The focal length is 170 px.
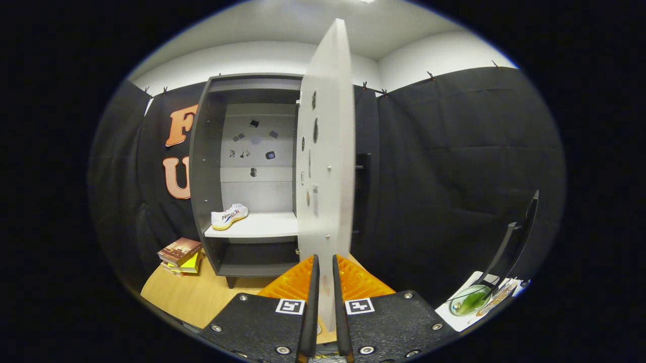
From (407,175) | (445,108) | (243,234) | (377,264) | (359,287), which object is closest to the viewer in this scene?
(359,287)

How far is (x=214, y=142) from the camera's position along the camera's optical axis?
0.536 m

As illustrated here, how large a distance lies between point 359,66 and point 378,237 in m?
1.806

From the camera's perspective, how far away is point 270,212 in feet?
2.331

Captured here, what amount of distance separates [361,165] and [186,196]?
1.125 meters

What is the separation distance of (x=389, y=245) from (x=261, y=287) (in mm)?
929

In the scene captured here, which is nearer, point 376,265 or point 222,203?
point 222,203

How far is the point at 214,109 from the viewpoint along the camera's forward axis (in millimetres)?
445

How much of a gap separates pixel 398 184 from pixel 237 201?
967mm

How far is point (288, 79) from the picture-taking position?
42.2 centimetres

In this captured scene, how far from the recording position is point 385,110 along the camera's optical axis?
1075mm

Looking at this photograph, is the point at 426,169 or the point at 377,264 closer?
the point at 426,169

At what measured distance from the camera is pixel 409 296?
61 millimetres

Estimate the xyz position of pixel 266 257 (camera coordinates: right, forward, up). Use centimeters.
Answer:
(-25.4, 61.0, -33.6)

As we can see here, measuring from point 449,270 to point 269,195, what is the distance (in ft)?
3.654

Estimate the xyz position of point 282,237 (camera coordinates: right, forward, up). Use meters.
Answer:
(-0.229, 0.794, -0.293)

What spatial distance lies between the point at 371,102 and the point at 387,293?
4.434ft

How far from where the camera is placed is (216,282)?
477 mm

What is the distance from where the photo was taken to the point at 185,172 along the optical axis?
0.688 meters

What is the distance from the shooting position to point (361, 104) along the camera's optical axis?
106.6cm

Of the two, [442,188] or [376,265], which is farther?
[376,265]

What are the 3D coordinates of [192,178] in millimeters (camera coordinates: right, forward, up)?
(-391, 365, 31)

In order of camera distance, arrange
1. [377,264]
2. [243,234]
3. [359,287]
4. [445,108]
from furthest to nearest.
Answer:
[377,264] > [445,108] > [243,234] > [359,287]
